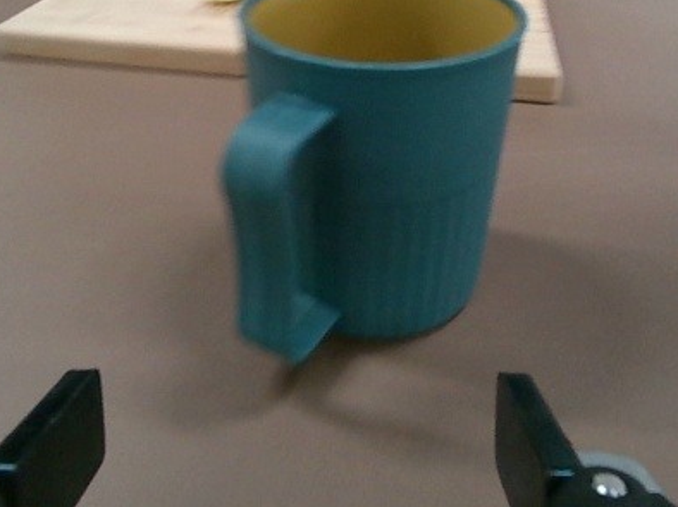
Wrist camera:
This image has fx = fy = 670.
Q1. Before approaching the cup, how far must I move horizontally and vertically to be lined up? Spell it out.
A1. two centimetres right / six centimetres up

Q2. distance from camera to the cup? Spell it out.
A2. seventeen centimetres

